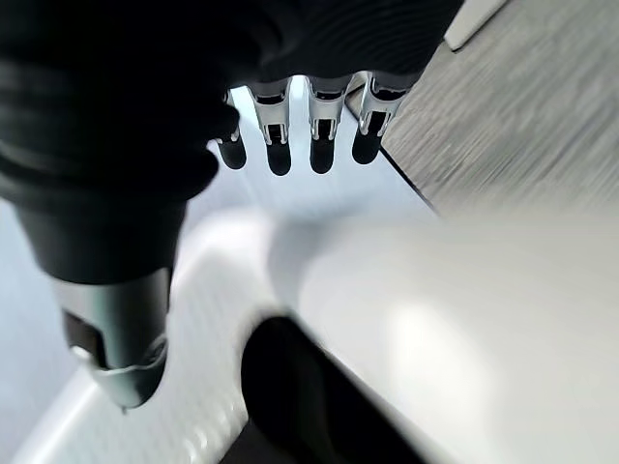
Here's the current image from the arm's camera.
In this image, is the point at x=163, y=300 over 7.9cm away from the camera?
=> no
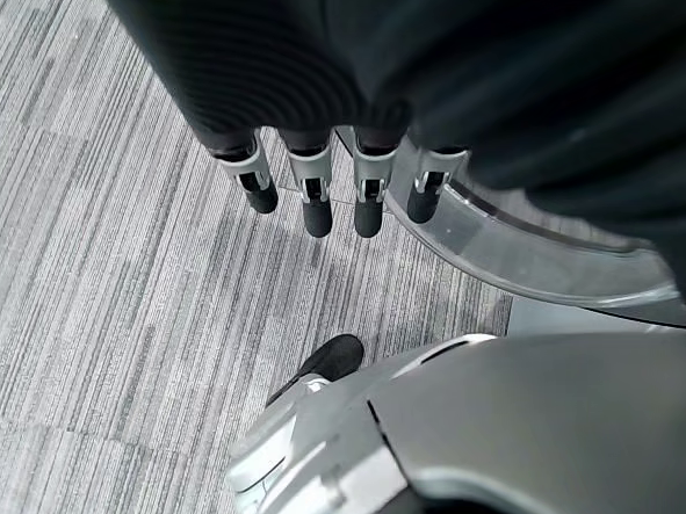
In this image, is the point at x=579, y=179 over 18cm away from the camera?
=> no
